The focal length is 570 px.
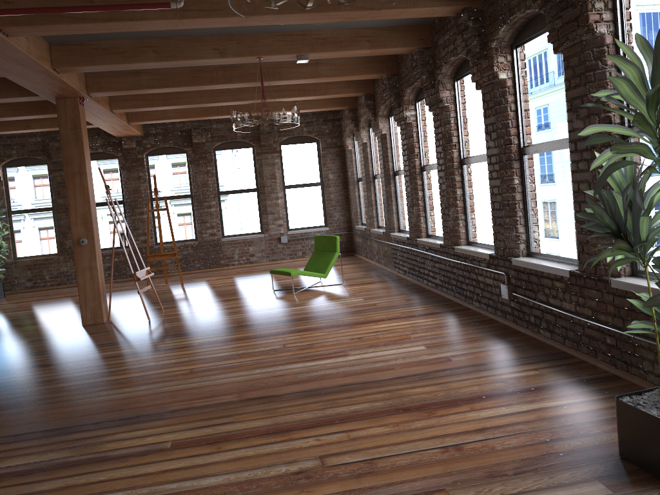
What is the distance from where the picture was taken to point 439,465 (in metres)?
3.00

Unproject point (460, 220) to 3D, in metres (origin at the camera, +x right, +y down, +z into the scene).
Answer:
(1.58, -0.01, 6.93)

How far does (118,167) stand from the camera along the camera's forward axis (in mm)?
12566

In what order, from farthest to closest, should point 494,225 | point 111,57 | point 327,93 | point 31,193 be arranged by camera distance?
point 31,193 > point 327,93 > point 111,57 > point 494,225

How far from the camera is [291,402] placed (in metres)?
4.13

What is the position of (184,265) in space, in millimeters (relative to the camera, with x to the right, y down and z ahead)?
(-3227, 979, 12676)

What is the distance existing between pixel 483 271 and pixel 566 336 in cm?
158

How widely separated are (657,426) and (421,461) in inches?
45.5

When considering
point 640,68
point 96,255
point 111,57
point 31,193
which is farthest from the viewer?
point 31,193

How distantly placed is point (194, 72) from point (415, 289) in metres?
4.33

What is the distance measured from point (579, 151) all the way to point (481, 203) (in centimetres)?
223

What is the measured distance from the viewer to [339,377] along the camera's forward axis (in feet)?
15.0

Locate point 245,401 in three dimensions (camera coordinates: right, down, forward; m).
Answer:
(-0.63, 1.34, 4.25)

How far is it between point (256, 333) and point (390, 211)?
4218mm

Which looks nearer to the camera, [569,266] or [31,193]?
[569,266]

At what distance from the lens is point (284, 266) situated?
12235 millimetres

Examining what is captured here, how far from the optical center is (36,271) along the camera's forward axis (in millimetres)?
12190

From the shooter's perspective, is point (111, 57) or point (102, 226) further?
point (102, 226)

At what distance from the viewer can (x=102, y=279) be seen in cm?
793

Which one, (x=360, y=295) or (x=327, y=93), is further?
(x=327, y=93)

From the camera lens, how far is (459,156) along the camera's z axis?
6.90 meters

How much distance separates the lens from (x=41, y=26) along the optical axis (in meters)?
4.85

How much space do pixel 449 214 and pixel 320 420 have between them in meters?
3.88
